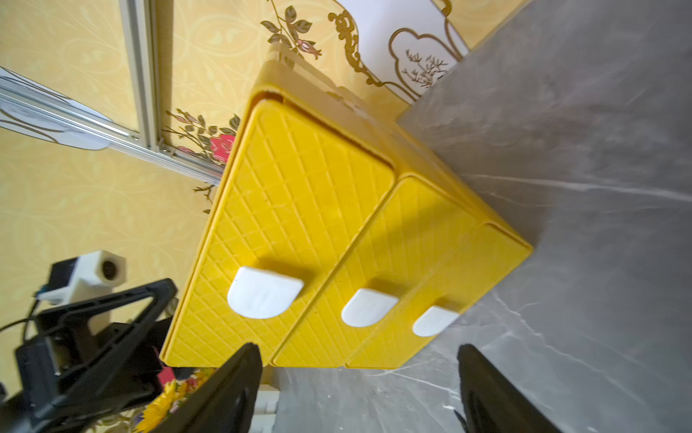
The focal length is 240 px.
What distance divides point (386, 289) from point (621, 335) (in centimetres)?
14.3

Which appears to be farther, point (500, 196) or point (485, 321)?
point (500, 196)

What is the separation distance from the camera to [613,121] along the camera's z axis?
0.182 m

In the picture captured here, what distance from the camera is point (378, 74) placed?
0.410 meters

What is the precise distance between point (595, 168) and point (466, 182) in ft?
0.346

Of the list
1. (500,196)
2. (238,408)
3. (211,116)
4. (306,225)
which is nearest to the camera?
(238,408)

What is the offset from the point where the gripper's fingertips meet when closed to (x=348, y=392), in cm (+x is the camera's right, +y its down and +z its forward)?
(-0.6, 16.6, 22.9)

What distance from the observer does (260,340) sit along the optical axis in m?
0.181

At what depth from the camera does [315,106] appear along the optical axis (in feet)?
0.359

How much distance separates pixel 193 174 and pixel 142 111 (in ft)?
0.620

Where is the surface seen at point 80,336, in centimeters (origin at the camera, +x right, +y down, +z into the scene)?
(-20.2, 8.2, 18.0)

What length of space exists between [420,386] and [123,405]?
0.871ft

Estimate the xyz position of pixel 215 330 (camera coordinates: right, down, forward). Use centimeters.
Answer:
(-9.4, 7.2, 16.6)

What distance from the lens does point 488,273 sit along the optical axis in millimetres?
190

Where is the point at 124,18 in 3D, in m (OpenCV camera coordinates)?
(-0.331, -0.268, 0.351)

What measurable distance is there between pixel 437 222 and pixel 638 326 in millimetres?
131

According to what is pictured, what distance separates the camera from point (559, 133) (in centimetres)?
21.1

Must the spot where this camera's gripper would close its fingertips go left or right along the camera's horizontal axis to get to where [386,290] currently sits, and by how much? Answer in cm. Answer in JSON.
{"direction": "right", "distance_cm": 2.4}

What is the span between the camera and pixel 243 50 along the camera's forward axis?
40.0 centimetres

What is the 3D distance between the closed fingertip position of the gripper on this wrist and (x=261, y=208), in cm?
7.7

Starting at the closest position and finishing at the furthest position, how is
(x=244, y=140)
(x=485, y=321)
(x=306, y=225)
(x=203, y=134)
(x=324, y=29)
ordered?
1. (x=244, y=140)
2. (x=306, y=225)
3. (x=485, y=321)
4. (x=324, y=29)
5. (x=203, y=134)

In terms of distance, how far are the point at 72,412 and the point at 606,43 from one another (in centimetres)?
47.7

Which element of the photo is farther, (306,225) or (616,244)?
(616,244)

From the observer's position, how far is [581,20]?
225 mm

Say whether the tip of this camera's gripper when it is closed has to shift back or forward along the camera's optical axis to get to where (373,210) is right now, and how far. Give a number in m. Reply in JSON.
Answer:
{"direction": "forward", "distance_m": 0.038}

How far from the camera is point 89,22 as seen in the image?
15.25 inches

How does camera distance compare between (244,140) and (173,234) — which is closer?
(244,140)
